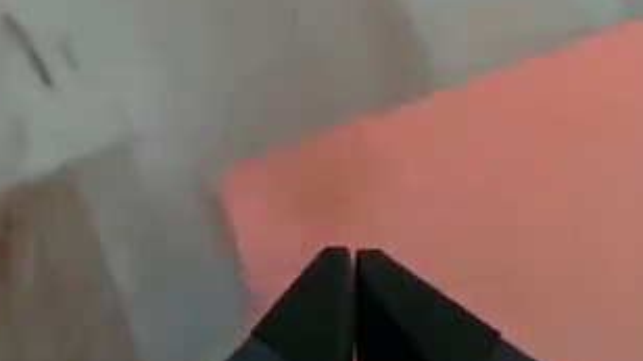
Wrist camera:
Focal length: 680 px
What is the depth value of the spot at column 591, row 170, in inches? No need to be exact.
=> 5in
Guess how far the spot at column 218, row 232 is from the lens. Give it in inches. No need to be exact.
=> 5in
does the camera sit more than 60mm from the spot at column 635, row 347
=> Yes
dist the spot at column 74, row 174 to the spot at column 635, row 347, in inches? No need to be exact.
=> 4in
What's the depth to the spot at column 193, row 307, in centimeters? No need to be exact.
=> 12cm
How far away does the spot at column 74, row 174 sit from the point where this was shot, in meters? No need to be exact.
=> 0.12m
